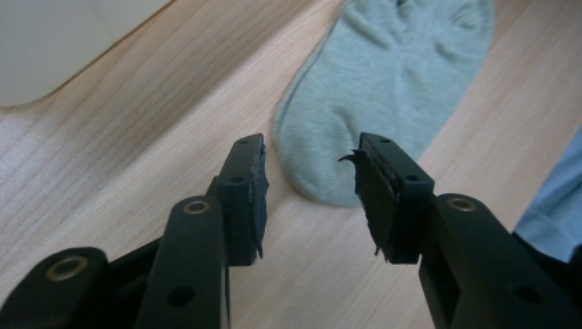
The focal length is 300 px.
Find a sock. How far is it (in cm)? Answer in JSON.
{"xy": [386, 73], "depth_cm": 15.7}
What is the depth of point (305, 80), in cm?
14.7
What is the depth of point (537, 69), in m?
0.196
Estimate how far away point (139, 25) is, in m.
0.133
